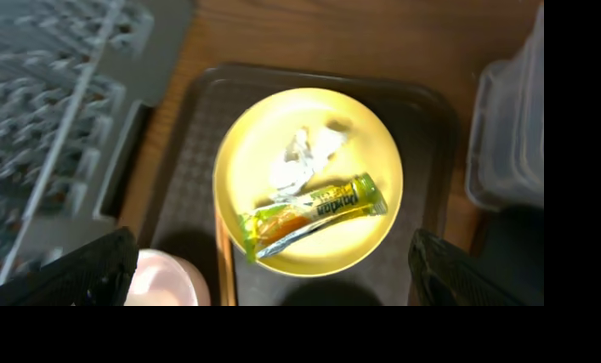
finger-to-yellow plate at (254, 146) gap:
208 millimeters
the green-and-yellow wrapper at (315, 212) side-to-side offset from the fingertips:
right 42 millimeters
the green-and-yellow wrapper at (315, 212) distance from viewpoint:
257 millimeters
